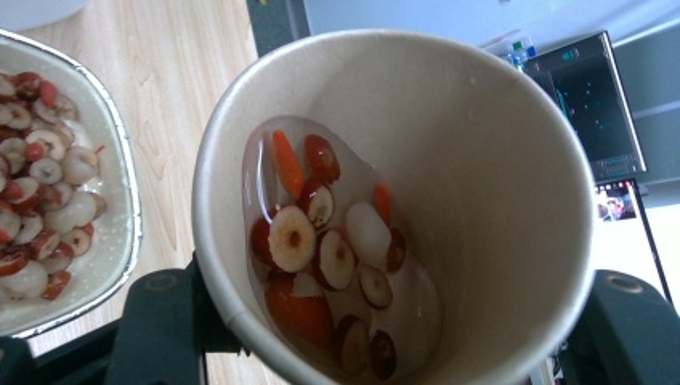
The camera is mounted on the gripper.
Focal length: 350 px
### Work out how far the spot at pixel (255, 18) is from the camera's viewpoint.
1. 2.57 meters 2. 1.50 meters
2

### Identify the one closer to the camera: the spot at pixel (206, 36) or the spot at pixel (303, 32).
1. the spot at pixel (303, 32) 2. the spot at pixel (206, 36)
2

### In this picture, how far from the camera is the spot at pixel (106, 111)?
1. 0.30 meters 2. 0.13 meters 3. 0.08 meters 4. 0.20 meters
4

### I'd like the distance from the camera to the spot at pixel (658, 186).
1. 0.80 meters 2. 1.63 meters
2

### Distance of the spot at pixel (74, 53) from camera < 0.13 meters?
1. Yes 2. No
2

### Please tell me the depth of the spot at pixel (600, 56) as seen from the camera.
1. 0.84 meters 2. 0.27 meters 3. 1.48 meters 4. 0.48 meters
3

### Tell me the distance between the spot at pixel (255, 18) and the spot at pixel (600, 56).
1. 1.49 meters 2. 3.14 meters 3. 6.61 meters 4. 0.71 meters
1

